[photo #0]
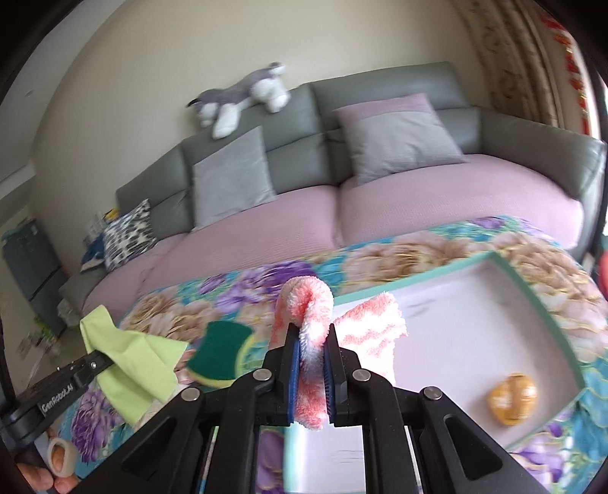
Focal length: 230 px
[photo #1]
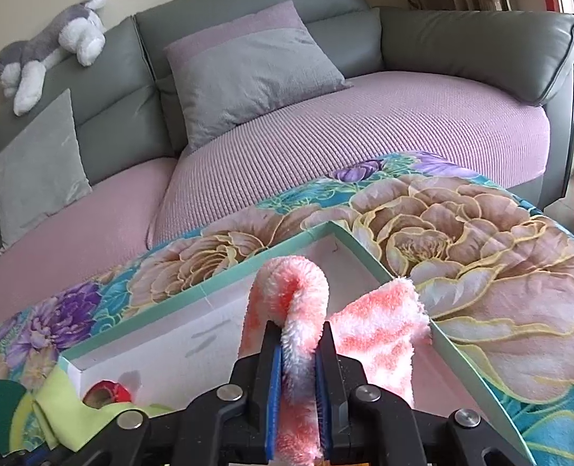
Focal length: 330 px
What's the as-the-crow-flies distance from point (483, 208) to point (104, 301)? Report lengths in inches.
Close to 16.5 inches.
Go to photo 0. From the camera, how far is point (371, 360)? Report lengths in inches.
It's 4.6 inches away.
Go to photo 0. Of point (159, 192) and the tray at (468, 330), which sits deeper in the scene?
Point (159, 192) sits farther back.
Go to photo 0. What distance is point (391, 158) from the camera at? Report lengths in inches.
Looks like 26.7 inches.
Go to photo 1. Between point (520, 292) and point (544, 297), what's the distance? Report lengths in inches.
Roughly 0.7 inches.
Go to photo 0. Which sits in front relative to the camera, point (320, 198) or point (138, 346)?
Point (138, 346) is nearer.
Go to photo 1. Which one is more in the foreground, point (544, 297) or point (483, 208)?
The nearer one is point (544, 297).
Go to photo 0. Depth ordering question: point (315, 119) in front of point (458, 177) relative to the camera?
no
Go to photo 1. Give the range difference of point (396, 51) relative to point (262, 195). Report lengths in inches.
It's 15.4 inches deeper.
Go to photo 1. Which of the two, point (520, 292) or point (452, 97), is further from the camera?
Point (452, 97) is further.
